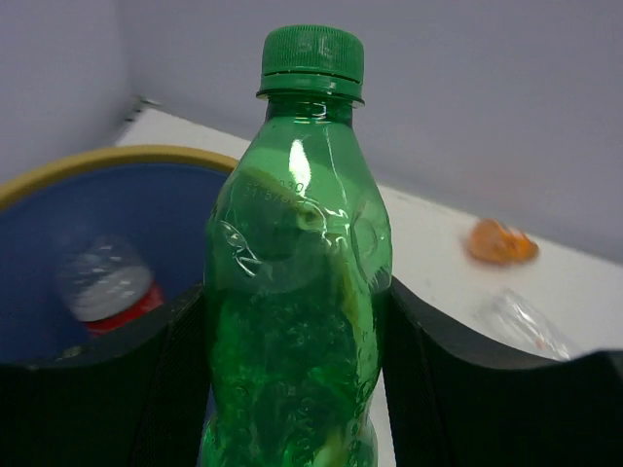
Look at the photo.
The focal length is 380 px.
Q1. Is the bin seen at [118, 159] at less than 40 cm from the camera? Answer yes or no.
A1. yes

Q2. Say the depth of the green bottle seen at [297, 293]. (Unit: cm)
A2. ~9.7 cm

Q3. checking depth order, the red-labelled bottle seen at [108, 286] or pixel [559, 111] nearer the camera?
A3. the red-labelled bottle seen at [108, 286]

Q4. Where along the depth axis is pixel [209, 56], counting from the camera? (Unit: cm)
A4. ~61.8 cm

Q5. Range to pixel [124, 168]? (Unit: cm)
A5. ~28.0 cm

